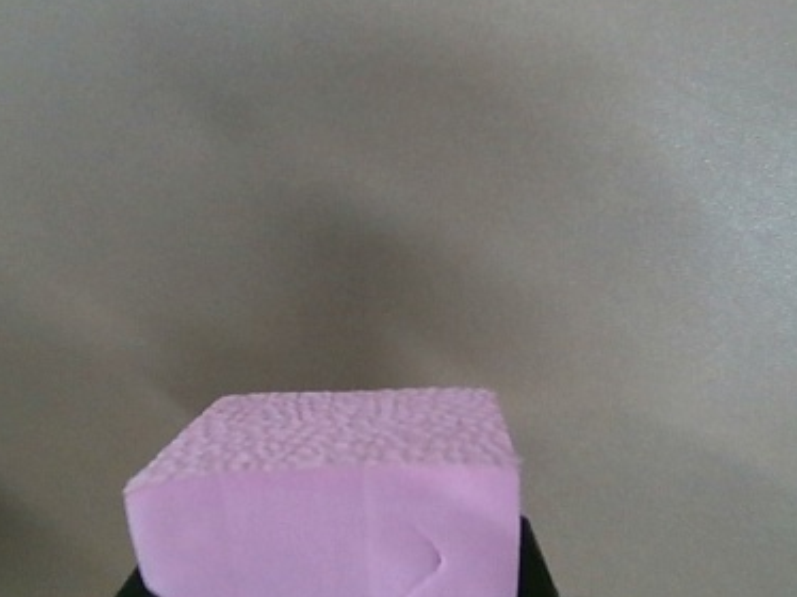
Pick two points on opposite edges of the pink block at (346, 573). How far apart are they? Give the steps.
True size ≈ 5.7 cm
Endpoints: (143, 573), (516, 573)
Apparent size = 516 - 143 = 373 px
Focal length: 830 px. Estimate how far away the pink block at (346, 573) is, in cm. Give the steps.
Depth = focal length × true size / apparent size = 830 × 5.7 / 373 = 12.7 cm
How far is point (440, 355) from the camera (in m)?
0.265
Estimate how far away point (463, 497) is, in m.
0.122
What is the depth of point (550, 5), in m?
0.243
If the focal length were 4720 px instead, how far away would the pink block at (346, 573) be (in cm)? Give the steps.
Depth = focal length × true size / apparent size = 4720 × 5.7 / 373 = 72.1 cm
